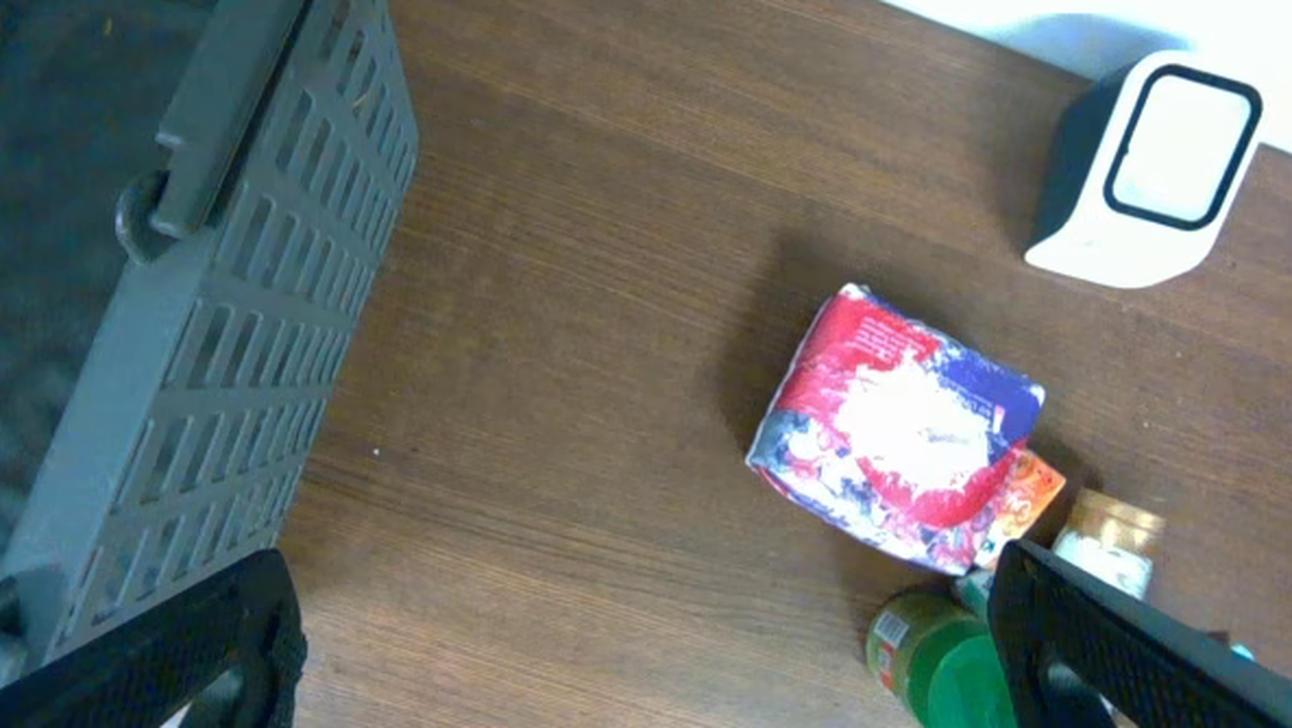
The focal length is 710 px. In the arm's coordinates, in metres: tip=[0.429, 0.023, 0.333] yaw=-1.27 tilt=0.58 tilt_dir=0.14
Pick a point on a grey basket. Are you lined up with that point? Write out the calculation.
Grey basket: at (184, 116)
Spot straight below the gripper: (591, 455)
Gap right in the image: about -0.111 m
Gap up in the image: about 0.097 m
Image right, in the arm's axes = (cos(yaw), sin(yaw)) = (cos(-1.27), sin(-1.27)) = (0.296, -0.955)
Image up, in the arm's axes = (-sin(yaw), cos(yaw)) = (0.955, 0.296)
Move = gap right * image right + gap up * image up = -0.111 * (0.296, -0.955) + 0.097 * (0.955, 0.296) = (0.060, 0.135) m
New position = tip + move = (0.429, 0.023) + (0.060, 0.135) = (0.489, 0.158) m
Distance to move = sqrt(0.060^2 + 0.135^2) = 0.148 m
Lined up (within 0.02 m)? 0.148 >= 0.02, so no
